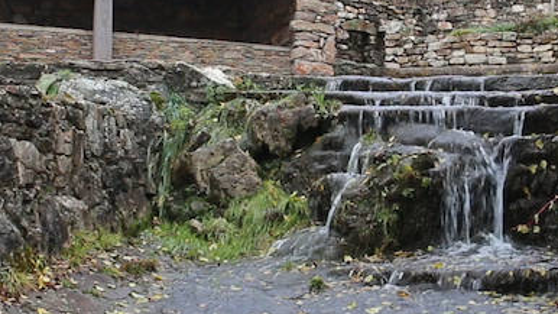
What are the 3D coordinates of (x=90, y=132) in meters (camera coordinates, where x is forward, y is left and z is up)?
(7.42, 1.57, 0.21)

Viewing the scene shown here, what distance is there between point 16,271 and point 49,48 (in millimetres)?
8039

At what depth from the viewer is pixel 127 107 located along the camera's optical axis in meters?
8.71

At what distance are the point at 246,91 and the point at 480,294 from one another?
4.85m

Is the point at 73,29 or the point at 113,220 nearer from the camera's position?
the point at 113,220

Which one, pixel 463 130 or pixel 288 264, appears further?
pixel 463 130

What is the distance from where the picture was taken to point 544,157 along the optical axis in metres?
8.06

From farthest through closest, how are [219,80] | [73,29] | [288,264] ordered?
[73,29]
[219,80]
[288,264]

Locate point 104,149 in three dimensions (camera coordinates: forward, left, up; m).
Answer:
(7.71, 1.51, 0.06)

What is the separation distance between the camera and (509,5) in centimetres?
1591

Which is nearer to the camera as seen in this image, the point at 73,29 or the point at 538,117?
the point at 538,117

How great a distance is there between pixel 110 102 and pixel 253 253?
6.92 feet

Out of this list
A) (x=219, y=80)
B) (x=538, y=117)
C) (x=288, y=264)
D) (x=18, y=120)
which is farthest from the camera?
(x=219, y=80)

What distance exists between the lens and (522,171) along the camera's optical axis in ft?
26.5

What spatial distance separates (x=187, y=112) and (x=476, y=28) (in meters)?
7.61

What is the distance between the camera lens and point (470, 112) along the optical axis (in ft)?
30.2

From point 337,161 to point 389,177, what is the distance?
1251 mm

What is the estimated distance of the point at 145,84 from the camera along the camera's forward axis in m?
10.4

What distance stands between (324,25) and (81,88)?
6.18 meters

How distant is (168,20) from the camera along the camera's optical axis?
15.9 m

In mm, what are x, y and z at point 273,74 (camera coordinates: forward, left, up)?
(12580, 74, 1163)

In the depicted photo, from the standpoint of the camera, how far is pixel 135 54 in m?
13.4

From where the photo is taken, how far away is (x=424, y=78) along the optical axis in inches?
452
